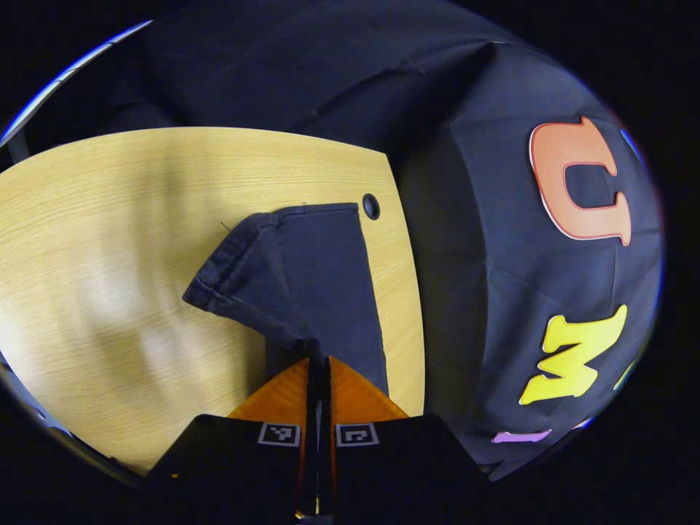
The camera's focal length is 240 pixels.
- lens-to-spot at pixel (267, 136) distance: 10.4 in
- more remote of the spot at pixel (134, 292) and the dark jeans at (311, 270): the dark jeans at (311, 270)
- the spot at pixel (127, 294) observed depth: 5.2 in
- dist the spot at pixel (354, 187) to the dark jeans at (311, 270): 8.1 in
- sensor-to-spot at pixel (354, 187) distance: 16.0 in
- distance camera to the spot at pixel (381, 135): 20.4 in
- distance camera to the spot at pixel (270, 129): 23.0 in
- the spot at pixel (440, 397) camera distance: 24.1 in
